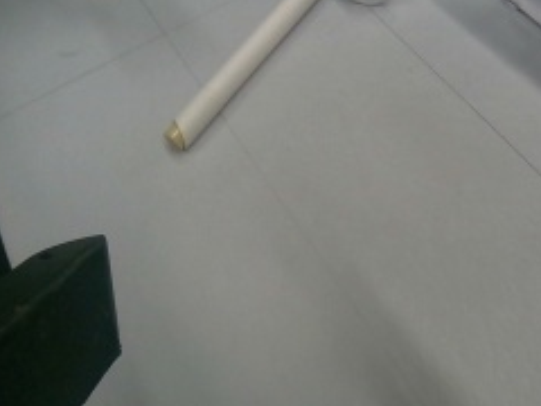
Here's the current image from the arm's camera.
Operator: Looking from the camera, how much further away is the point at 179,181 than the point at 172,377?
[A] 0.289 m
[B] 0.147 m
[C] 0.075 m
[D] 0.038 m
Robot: D
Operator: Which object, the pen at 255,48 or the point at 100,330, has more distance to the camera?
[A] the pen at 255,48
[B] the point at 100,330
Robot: A
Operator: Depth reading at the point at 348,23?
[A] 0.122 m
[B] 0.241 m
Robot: B
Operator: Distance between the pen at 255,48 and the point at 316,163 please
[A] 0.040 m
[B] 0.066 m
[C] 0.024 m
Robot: B
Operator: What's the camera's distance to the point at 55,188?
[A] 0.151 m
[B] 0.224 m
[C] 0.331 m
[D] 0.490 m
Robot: B
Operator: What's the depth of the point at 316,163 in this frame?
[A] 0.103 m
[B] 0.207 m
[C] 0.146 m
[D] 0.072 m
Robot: B
